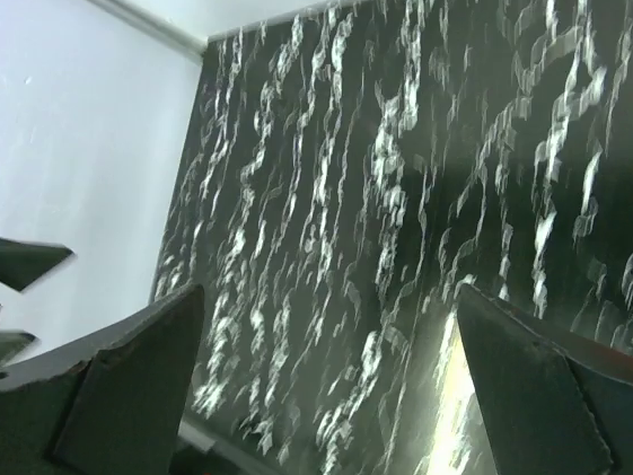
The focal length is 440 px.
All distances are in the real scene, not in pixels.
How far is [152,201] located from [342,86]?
500 millimetres

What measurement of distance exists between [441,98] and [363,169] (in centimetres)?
13.9

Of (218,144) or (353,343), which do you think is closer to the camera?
(353,343)

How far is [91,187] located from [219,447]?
1.743ft

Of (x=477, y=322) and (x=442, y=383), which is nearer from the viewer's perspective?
(x=477, y=322)

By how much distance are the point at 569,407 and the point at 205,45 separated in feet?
3.34

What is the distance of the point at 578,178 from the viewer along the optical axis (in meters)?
0.44

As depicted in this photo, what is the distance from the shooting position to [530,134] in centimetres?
47.6

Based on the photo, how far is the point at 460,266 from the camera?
503 mm

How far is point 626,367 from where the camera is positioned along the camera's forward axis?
0.243 feet

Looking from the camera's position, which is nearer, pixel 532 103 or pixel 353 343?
pixel 532 103

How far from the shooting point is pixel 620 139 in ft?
1.38

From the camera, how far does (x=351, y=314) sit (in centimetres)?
59.0

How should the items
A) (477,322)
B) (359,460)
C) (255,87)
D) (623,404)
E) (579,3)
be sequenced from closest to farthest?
1. (623,404)
2. (477,322)
3. (579,3)
4. (359,460)
5. (255,87)

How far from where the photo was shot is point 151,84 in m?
0.92

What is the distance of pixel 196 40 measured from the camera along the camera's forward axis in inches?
37.42

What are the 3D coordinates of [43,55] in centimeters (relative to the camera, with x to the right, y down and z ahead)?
(-47.0, -31.3, 77.1)

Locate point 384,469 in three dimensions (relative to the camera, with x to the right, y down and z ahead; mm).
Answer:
(81, 277, 523)

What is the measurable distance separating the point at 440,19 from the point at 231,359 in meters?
0.59

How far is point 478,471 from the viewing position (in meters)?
0.45

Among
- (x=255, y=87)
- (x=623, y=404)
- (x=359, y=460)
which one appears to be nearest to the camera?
(x=623, y=404)

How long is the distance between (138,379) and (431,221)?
476 millimetres

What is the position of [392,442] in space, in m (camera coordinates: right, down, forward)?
(0.090, 0.244, 0.522)
